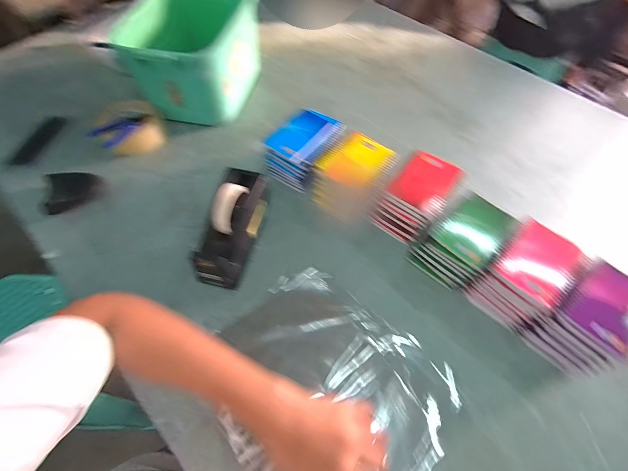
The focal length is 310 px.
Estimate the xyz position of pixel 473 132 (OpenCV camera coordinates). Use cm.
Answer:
(40.6, -26.2, 78.3)

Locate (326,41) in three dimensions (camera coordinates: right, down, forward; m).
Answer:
(0.041, -0.627, 0.996)

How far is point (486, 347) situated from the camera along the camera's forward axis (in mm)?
518

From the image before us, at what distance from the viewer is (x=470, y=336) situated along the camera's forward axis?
1.740ft

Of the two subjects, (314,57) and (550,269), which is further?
(314,57)

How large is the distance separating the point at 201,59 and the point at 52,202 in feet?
1.45

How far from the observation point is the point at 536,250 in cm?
48.7

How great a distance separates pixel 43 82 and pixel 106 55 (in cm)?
19.6

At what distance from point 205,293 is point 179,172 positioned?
0.31 m

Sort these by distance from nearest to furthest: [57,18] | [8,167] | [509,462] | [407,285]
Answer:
[509,462]
[407,285]
[8,167]
[57,18]

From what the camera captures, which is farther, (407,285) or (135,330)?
(407,285)

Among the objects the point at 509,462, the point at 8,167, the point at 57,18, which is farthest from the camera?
the point at 57,18

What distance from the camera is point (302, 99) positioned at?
835mm

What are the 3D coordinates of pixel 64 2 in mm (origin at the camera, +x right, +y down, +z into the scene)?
(-1094, -1021, 1349)

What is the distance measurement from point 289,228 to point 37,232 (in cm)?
53.1

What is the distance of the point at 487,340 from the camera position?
522mm

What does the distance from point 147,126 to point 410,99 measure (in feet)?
2.27

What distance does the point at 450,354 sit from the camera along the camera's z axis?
1.686 ft

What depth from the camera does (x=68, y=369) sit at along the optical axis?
0.24 m

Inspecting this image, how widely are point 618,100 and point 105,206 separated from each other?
2469 millimetres

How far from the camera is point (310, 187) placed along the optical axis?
0.63 metres

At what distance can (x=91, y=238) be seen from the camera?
0.65 meters

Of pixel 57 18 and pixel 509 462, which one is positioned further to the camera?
pixel 57 18
